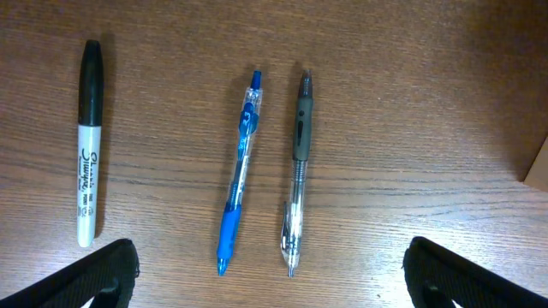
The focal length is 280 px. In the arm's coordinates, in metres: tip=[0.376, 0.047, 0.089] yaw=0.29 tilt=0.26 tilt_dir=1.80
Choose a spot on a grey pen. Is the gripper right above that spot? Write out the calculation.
Grey pen: at (294, 206)
Where the gripper would land: (271, 176)
Offset right in the image ≈ 0.016 m
Offset up in the image ≈ -0.019 m
Image right, in the arm's axes = (cos(yaw), sin(yaw)) = (cos(0.29), sin(0.29)) = (0.958, 0.286)
Image up, in the arm's axes = (-sin(yaw), cos(yaw)) = (-0.286, 0.958)
Move = offset right × image right + offset up × image up = 0.016 × (0.958, 0.286) + (-0.019) × (-0.286, 0.958) = (0.021, -0.014) m
Target = tip + move = (0.376, 0.047) + (0.021, -0.014) = (0.397, 0.033) m
Length of the move = √(0.021² + (-0.014)²) = 0.025 m
Lined up (within 0.02 m)? 0.025 ≥ 0.02, so no
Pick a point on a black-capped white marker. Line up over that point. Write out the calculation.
Black-capped white marker: at (90, 95)
Where the gripper would land: (271, 176)
Offset right in the image ≈ -0.109 m
Offset up in the image ≈ 0.054 m
Image right, in the arm's axes = (cos(yaw), sin(yaw)) = (cos(0.29), sin(0.29)) = (0.958, 0.286)
Image up, in the arm's axes = (-sin(yaw), cos(yaw)) = (-0.286, 0.958)
Move = offset right × image right + offset up × image up = -0.109 × (0.958, 0.286) + 0.054 × (-0.286, 0.958) = (-0.120, 0.021) m
Target = tip + move = (0.376, 0.047) + (-0.120, 0.021) = (0.256, 0.068) m
Length of the move = √((-0.120)² + 0.021²) = 0.122 m
Lined up before moving (within 0.02 m)? 0.122 ≥ 0.02, so no
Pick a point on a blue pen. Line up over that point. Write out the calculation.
Blue pen: at (253, 91)
Where the gripper would land: (271, 176)
Offset right in the image ≈ -0.011 m
Offset up in the image ≈ 0.058 m
Image right, in the arm's axes = (cos(yaw), sin(yaw)) = (cos(0.29), sin(0.29)) = (0.958, 0.286)
Image up, in the arm's axes = (-sin(yaw), cos(yaw)) = (-0.286, 0.958)
Move = offset right × image right + offset up × image up = -0.011 × (0.958, 0.286) + 0.058 × (-0.286, 0.958) = (-0.027, 0.052) m
Target = tip + move = (0.376, 0.047) + (-0.027, 0.052) = (0.349, 0.099) m
Length of the move = √((-0.027)² + 0.052²) = 0.059 m
Lined up before moving (within 0.02 m)? 0.059 ≥ 0.02, so no
